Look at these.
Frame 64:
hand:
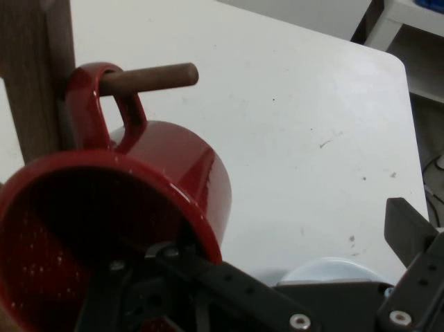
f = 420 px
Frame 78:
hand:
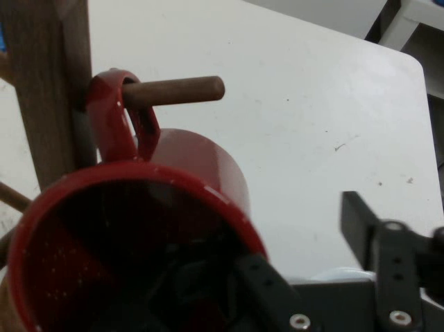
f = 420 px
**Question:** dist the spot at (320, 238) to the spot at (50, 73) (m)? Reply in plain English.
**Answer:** The straight-line distance between the spot at (320, 238) and the spot at (50, 73) is 0.377 m.

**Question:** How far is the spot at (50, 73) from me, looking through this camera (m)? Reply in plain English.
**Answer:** Relative to the camera, the spot at (50, 73) sits at a depth of 0.155 m.

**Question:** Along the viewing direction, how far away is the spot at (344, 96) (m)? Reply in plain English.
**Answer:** From the viewpoint of this photo, the spot at (344, 96) is 0.626 m away.

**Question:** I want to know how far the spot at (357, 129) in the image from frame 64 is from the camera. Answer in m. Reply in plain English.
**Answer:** The distance between the lens and the spot at (357, 129) in the image from frame 64 is 0.612 m.

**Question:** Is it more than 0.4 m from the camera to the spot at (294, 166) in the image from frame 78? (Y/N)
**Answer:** Y.

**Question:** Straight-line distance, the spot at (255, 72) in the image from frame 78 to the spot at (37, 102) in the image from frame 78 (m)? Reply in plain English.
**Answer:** The distance of the spot at (255, 72) in the image from frame 78 from the spot at (37, 102) in the image from frame 78 is about 0.473 m.

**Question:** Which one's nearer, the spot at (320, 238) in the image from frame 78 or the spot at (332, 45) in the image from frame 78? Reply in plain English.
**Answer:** Comparing the spot at (320, 238) in the image from frame 78 with the spot at (332, 45) in the image from frame 78, the nearer to the camera is the spot at (320, 238) in the image from frame 78.

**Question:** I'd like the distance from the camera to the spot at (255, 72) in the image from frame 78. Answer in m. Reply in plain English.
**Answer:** From the lens, the spot at (255, 72) in the image from frame 78 is about 0.611 m away.

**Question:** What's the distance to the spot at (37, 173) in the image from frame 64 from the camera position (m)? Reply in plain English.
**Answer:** The distance between the lens and the spot at (37, 173) in the image from frame 64 is 0.151 m.

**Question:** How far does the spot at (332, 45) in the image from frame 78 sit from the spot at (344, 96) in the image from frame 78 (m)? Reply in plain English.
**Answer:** Measured point to point, the spot at (344, 96) in the image from frame 78 and the spot at (332, 45) in the image from frame 78 are 0.117 m apart.

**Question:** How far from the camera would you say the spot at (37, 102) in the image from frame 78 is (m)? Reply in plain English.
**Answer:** The spot at (37, 102) in the image from frame 78 lies at roughly 0.167 m from the camera.

